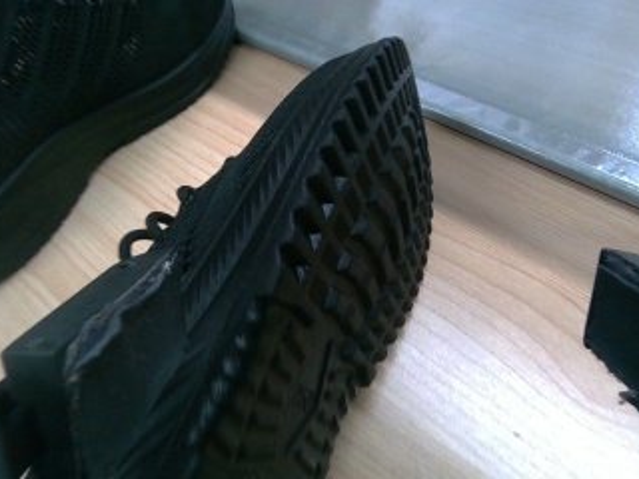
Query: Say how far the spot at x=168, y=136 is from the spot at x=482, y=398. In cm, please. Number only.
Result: 23.9
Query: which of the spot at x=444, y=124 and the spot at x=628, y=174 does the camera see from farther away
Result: spot at x=444, y=124
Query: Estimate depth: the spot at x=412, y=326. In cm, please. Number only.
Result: 19.2
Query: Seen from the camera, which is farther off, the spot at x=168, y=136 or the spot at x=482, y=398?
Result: spot at x=168, y=136
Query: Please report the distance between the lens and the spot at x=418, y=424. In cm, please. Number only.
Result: 17.0
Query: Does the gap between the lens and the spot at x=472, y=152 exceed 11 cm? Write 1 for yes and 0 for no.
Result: 1
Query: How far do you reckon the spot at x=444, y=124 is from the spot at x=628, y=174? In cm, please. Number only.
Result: 10.2
